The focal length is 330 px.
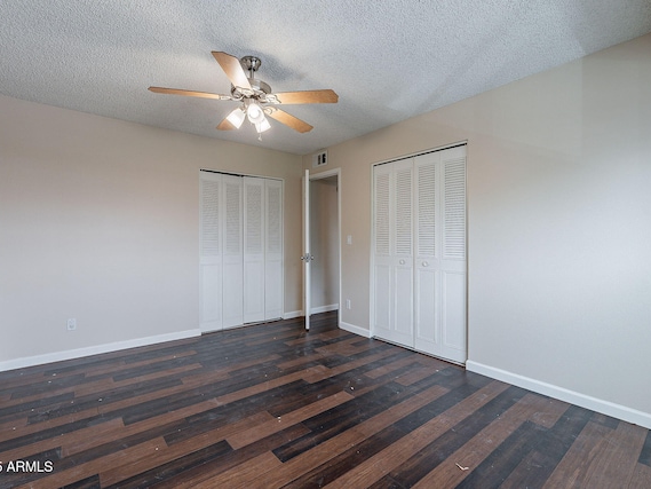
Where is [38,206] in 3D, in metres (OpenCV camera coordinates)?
(-2.74, -0.36, 3.29)

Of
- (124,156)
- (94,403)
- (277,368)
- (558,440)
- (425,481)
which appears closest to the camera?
(425,481)

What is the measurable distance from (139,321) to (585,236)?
14.2 feet

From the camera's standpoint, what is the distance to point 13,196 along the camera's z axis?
3181 millimetres

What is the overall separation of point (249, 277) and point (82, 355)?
1998 mm

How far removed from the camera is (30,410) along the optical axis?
244 cm

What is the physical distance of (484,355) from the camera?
296 cm

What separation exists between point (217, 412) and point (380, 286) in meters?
2.28

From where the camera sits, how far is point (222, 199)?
4.47 metres

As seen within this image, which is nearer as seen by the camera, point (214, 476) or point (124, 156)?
point (214, 476)

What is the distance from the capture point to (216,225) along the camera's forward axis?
14.5 ft

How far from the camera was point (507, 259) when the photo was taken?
9.17 feet

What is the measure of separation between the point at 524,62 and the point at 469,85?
0.44m

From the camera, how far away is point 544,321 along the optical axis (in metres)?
2.58

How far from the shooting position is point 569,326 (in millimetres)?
2447

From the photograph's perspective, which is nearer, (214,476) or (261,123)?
(214,476)

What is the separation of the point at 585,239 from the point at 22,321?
4.85 meters

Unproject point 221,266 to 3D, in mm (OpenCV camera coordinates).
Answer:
(-1372, 287, 4483)

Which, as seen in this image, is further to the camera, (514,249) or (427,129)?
(427,129)

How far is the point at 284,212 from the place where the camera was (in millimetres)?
5039

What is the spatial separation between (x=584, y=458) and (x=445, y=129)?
2.74 m

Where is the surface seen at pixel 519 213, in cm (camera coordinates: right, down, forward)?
(161, -26, 270)

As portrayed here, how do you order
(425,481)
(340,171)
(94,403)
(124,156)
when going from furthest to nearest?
(340,171) > (124,156) > (94,403) > (425,481)
